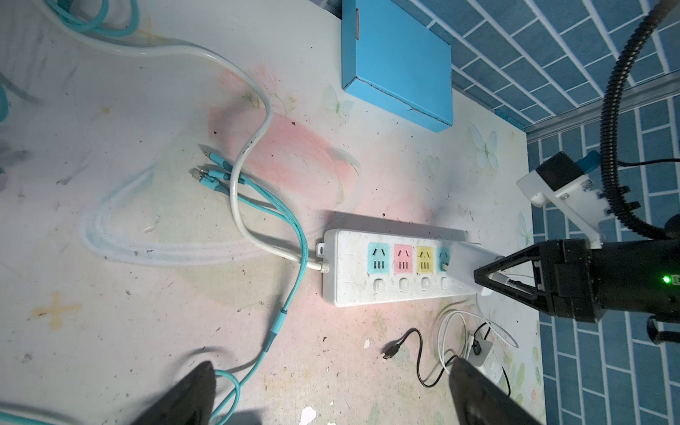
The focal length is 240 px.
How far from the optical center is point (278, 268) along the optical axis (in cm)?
24.5

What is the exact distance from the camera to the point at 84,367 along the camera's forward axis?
0.17m

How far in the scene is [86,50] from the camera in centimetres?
18.0

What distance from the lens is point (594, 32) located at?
367 mm

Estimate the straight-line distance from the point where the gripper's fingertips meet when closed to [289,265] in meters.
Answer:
0.16

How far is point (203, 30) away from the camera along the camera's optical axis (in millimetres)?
223

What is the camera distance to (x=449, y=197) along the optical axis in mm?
414

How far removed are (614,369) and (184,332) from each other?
827 millimetres

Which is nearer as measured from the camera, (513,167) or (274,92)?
(274,92)

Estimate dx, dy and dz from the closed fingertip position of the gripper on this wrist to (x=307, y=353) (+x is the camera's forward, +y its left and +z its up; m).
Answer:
(0.161, 0.026, -0.076)

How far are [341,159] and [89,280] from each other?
252 mm

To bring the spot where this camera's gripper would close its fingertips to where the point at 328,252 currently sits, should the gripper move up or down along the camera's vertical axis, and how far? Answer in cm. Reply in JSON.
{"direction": "up", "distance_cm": 2.5}

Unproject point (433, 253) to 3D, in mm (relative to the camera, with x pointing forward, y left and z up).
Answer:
(328, -139, -33)

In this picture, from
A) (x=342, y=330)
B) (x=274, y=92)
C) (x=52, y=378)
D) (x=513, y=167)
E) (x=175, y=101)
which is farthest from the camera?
(x=513, y=167)

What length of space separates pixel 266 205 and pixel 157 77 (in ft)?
0.44

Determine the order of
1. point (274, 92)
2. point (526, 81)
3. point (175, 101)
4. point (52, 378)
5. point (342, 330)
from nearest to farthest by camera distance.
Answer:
point (52, 378)
point (175, 101)
point (274, 92)
point (342, 330)
point (526, 81)

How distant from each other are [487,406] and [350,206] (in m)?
0.24

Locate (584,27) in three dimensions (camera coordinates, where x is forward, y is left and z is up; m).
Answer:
(0.358, -0.377, 0.282)

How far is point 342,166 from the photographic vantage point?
0.972 feet

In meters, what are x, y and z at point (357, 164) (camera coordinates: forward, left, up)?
(0.308, -0.032, 0.076)

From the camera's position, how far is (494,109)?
1.805ft

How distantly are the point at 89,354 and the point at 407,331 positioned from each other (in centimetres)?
32.9

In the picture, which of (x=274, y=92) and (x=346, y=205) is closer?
(x=274, y=92)

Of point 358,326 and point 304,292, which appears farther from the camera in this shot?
point 358,326

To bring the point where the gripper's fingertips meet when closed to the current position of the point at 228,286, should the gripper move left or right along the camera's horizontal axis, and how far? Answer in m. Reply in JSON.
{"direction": "left", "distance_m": 0.095}

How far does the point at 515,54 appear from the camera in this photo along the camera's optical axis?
409 mm

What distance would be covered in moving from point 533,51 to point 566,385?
2.288 ft
